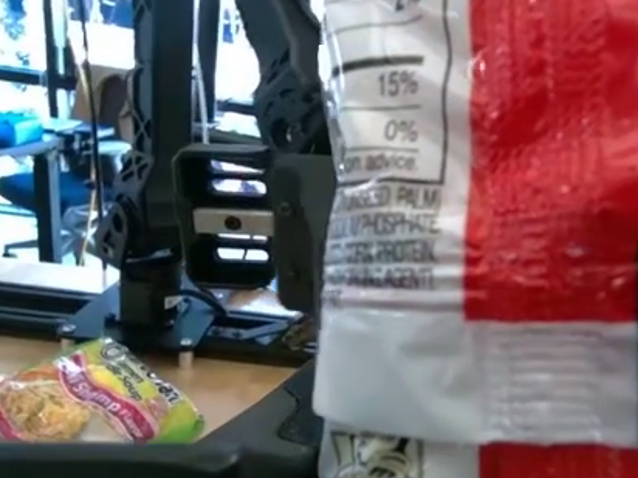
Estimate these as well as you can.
1. how far is the spot at pixel 37,283 from the spot at pixel 164,307 in real life
Approx. 0.173 meters.
2. What is the distance between the camera and the spot at pixel 112,368?
Approx. 0.409 meters.
3. The spot at pixel 37,283 — depth?
Approx. 0.585 meters.
4. I want to know how far the spot at pixel 493,266 is from the spot at pixel 65,390.
Approx. 0.401 meters.
5. Depth to the spot at pixel 493,266, please.
Approx. 0.051 meters.
6. Depth reading at the spot at pixel 164,307?
Approx. 0.509 meters.
7. Looking at this photo, would you say the spot at pixel 39,290 is nearer to the camera than the spot at pixel 477,314? Reply YES or NO.
NO.
8. The spot at pixel 65,390: more than 0.24 meters from the lens or not? Reply YES or NO.
YES.
